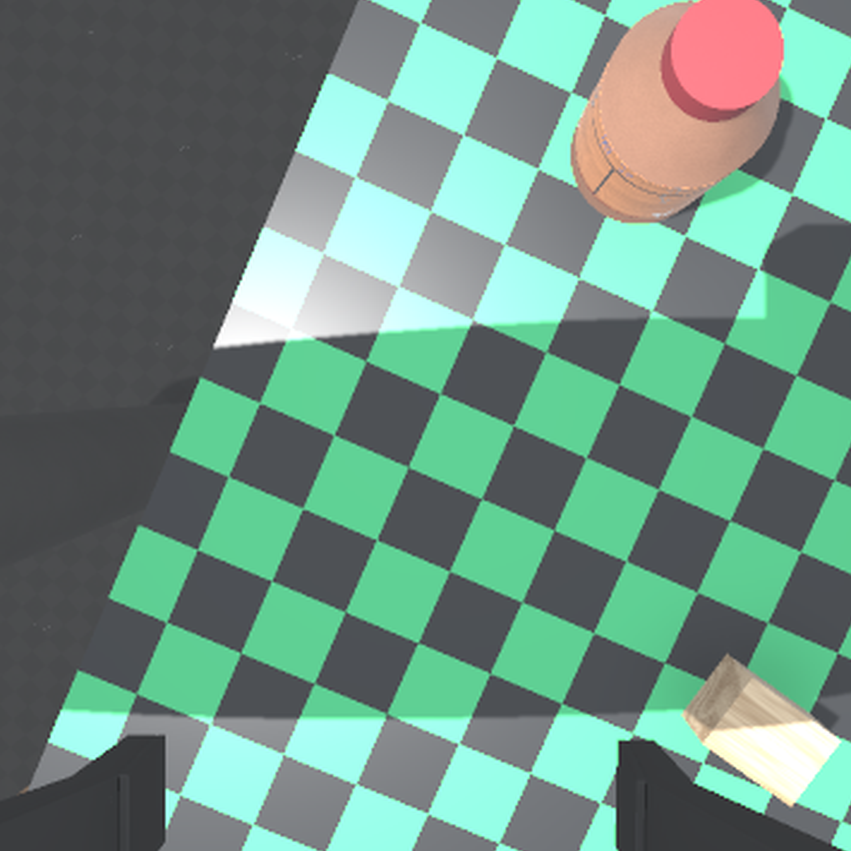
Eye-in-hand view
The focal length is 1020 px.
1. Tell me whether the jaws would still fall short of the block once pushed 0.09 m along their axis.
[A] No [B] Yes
B
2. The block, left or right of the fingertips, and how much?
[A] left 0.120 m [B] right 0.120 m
B
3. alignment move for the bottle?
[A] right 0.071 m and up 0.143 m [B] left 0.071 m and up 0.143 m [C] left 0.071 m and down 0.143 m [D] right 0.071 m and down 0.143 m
A
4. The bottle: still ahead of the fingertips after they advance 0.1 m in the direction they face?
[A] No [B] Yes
B
